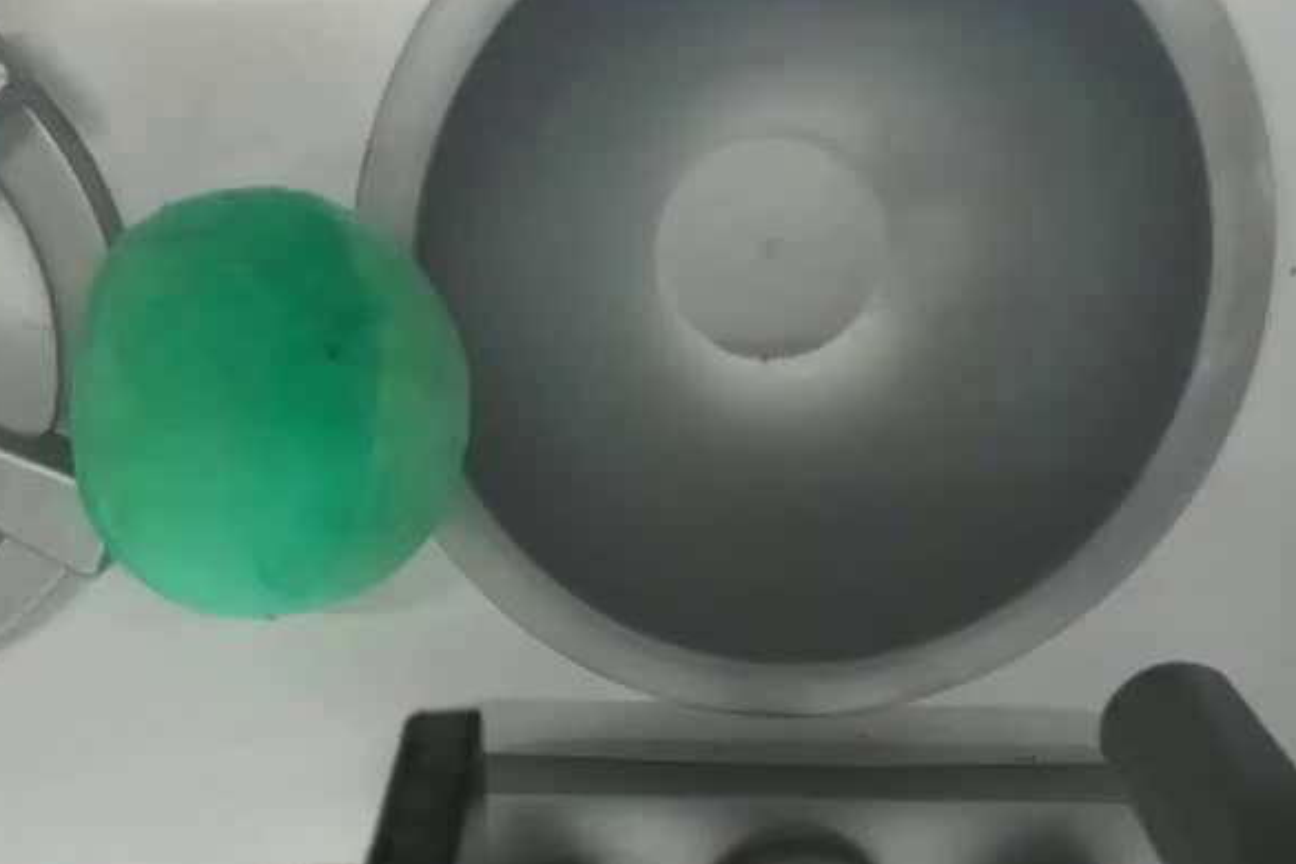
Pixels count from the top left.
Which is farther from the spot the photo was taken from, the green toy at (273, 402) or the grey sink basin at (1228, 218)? the grey sink basin
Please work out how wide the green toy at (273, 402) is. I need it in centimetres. about 6.5 centimetres
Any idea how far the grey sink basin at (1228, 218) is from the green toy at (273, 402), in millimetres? about 182 millimetres
